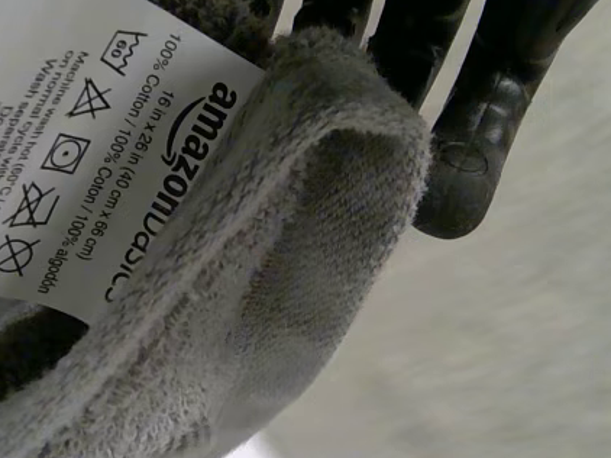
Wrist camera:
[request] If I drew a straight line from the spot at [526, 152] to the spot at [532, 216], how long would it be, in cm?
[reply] Around 6.7 cm.
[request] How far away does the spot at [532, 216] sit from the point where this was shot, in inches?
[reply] Around 24.2 in.
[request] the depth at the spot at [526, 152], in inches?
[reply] Around 24.3 in.
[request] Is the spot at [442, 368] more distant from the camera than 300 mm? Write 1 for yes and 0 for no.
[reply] 1
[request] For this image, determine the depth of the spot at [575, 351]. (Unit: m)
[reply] Around 0.605 m.
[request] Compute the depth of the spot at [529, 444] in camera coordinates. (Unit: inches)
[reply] Around 24.2 in.
